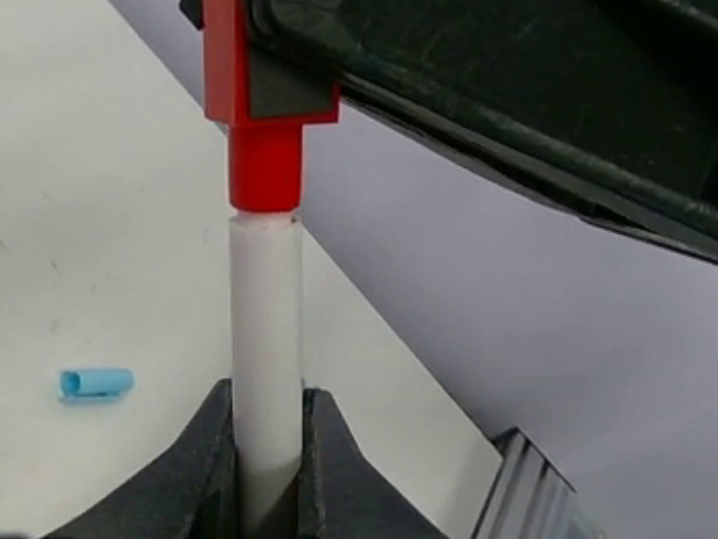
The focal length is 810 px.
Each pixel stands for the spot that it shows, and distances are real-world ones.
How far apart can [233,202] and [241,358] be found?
0.02 meters

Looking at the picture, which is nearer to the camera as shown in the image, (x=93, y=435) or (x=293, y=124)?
(x=293, y=124)

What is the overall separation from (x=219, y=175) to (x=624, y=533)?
1.757 ft

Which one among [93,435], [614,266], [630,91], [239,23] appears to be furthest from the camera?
[614,266]

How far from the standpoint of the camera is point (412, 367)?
2.485ft

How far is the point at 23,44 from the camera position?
0.63m

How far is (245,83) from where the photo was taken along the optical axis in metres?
0.09

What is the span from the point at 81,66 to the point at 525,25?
63.8 centimetres

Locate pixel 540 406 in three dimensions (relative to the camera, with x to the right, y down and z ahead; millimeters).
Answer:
(176, 134, 793)

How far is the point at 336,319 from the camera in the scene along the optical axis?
2.338 feet

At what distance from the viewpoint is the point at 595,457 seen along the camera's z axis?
2.605 ft

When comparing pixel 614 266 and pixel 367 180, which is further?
pixel 367 180

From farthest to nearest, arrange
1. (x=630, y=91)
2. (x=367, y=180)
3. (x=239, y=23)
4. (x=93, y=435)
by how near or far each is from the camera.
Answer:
(x=367, y=180), (x=93, y=435), (x=630, y=91), (x=239, y=23)

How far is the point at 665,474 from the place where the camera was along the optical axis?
0.77 m

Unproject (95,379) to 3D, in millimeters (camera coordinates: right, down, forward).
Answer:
(-159, 66, 475)

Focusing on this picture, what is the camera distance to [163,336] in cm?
56.1

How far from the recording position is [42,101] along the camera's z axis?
0.61 metres

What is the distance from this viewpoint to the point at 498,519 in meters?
0.71

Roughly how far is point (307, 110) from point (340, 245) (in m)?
0.71

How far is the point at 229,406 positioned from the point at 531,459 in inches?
28.65

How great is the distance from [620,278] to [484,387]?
0.578 feet

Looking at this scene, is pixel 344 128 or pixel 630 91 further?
pixel 344 128

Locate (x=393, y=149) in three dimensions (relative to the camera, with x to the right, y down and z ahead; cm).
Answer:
(3.1, -10.9, 74.3)
